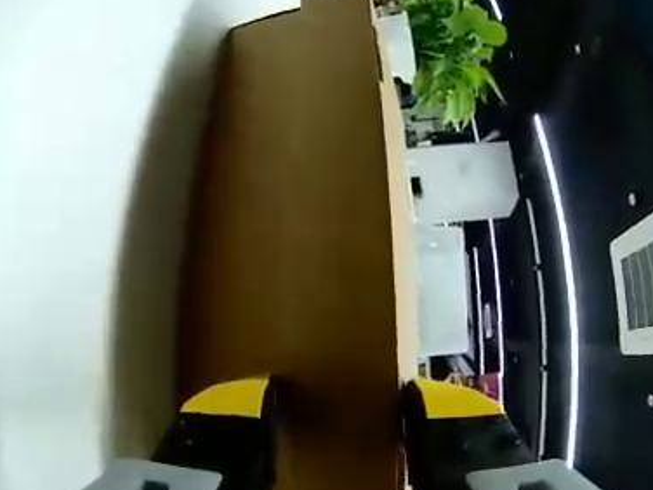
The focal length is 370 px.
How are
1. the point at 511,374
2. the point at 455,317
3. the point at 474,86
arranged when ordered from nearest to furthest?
the point at 474,86, the point at 455,317, the point at 511,374

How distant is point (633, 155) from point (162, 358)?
3216 mm

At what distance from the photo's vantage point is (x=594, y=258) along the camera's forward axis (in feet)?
9.351

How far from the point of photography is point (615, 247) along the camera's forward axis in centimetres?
237.4

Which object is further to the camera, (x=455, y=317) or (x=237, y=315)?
(x=455, y=317)

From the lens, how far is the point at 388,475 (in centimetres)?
9.2

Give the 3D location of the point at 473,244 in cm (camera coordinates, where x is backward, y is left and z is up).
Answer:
(-554.3, -234.2, -1.1)

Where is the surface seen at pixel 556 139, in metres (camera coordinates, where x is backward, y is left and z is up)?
(-3.367, -2.559, 1.119)

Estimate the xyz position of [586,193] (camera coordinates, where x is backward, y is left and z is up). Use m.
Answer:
(-2.918, -2.548, 0.453)

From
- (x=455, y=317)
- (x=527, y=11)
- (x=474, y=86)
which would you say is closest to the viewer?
(x=474, y=86)

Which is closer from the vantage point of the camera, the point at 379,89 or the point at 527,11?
the point at 379,89

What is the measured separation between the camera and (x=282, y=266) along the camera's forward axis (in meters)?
0.124

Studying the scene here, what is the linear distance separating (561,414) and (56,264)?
521.6cm

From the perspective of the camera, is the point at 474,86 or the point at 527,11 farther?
the point at 527,11

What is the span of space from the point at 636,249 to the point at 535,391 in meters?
3.467

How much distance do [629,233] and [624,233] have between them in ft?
0.292

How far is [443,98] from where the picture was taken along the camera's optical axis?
74.9cm

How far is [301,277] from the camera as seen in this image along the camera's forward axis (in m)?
0.120

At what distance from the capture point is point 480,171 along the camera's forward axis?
5322 millimetres

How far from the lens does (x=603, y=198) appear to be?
260.9 centimetres

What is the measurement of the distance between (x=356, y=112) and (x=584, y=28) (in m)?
3.659

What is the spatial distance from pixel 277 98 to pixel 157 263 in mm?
88

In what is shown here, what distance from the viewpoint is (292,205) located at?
0.129 meters
